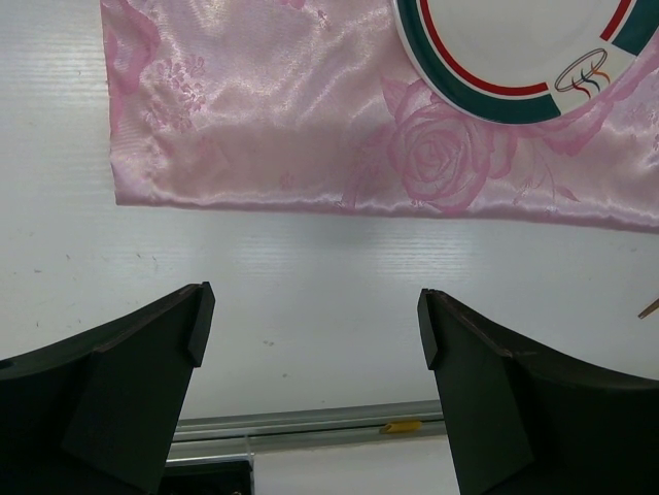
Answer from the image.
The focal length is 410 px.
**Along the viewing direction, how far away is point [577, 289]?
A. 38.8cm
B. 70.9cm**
A.

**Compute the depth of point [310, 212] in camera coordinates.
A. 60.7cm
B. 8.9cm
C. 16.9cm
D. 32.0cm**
D.

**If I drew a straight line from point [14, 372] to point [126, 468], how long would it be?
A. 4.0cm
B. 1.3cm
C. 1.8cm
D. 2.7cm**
A.

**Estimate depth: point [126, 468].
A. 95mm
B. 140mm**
A.

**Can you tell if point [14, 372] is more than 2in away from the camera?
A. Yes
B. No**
A.

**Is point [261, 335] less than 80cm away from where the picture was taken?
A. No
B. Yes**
B.

